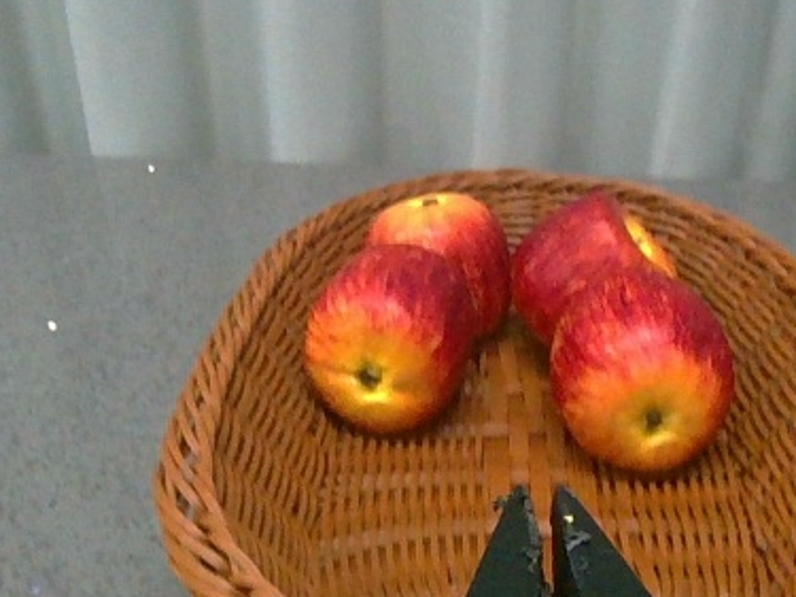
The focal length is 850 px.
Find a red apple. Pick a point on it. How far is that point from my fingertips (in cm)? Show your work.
Where the fingertips would meet: at (521, 502), depth ≈ 10.2 cm
Red apple: at (455, 226), depth ≈ 36.4 cm
Ahead = object depth - fingertip depth = 36.4 - 10.2 = 26.2 cm
Right of the fingertips ≈ -0.5 cm
Down from the fingertips ≈ -6.3 cm
Straight-line distance = √(ahead² + right² + down²) = √(26.2² + (-0.5)² + (-6.3)²) = 27.0 cm
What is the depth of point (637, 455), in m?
0.301
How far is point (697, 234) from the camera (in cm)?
40.3
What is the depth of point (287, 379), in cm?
32.4
